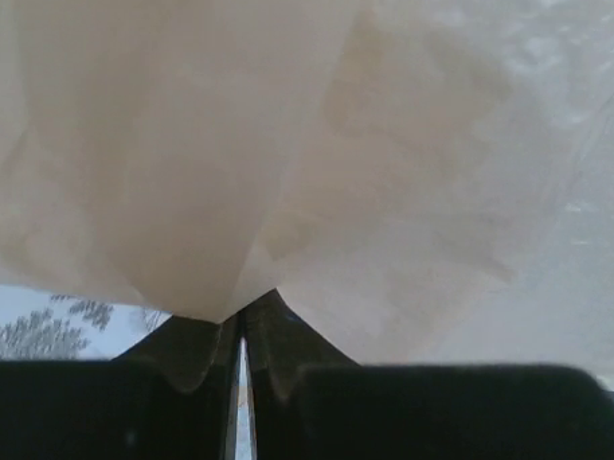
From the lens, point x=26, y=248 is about 22cm away.
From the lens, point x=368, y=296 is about 26cm away.
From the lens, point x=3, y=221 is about 21cm away.
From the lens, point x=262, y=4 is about 19cm away.
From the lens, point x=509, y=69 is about 22cm away.
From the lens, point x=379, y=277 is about 26cm away.
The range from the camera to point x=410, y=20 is 21cm.
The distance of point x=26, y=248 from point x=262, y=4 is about 14cm.
